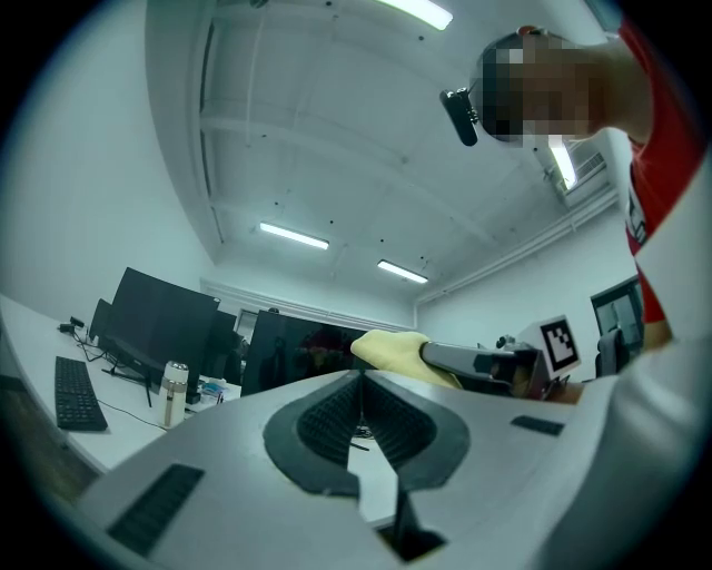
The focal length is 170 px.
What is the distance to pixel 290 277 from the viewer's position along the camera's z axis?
3813mm

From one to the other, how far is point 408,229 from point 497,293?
221.2 centimetres

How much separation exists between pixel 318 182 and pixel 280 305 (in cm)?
252.0

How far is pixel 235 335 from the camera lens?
47.95 inches

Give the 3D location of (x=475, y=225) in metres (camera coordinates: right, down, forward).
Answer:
(2.186, -1.110, 2.651)

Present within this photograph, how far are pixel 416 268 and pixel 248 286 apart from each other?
4.000 meters

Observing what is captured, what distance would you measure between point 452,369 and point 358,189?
112.20 inches

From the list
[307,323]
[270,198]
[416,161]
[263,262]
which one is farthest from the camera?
[263,262]

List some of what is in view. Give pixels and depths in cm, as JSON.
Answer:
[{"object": "black screen", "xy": [300, 356], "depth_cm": 59.5}]

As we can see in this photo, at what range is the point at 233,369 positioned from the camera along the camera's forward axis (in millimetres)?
1106

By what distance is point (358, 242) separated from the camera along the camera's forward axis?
3474 mm

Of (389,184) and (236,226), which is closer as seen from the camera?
(389,184)

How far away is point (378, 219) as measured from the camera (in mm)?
2982

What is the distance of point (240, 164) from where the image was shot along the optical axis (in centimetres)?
207.5

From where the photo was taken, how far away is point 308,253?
150.82 inches

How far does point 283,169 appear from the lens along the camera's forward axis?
2.222m

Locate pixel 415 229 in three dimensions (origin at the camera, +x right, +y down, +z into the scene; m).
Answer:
(1.116, -1.071, 3.071)

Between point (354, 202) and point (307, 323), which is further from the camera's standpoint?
point (354, 202)
